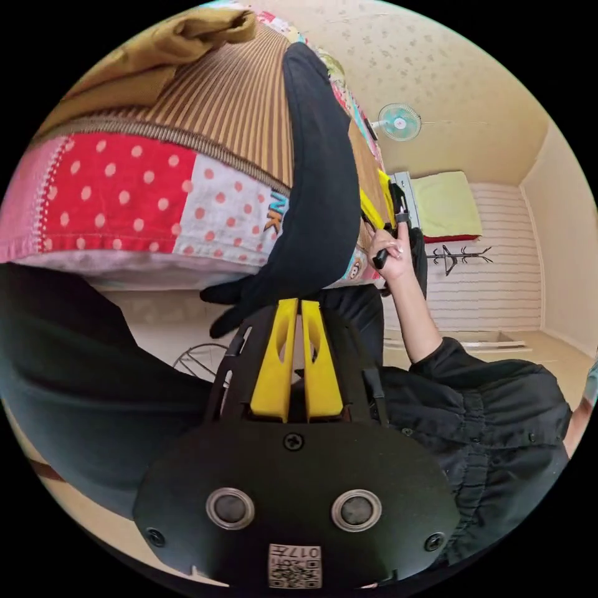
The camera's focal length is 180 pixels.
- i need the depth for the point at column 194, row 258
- Roughly 22.4 centimeters
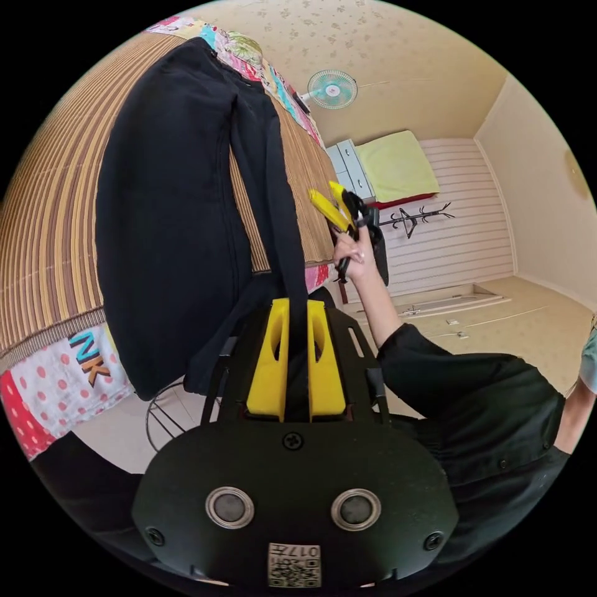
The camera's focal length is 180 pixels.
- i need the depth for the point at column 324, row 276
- Roughly 90.6 centimeters
